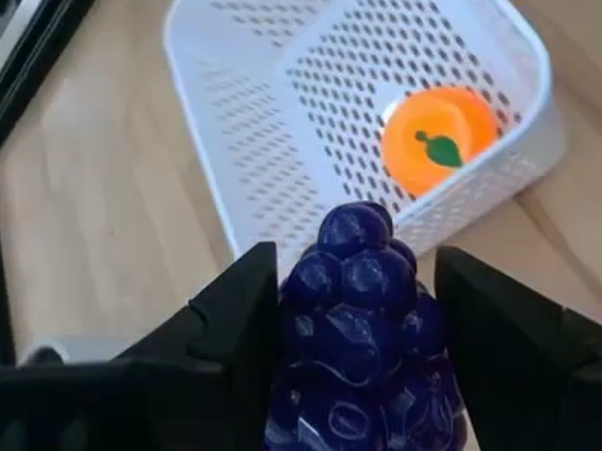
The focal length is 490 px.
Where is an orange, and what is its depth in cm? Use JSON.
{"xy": [443, 128], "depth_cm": 21.0}
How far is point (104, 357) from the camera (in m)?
0.330
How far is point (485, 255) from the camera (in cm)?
23.4
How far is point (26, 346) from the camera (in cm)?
49.7
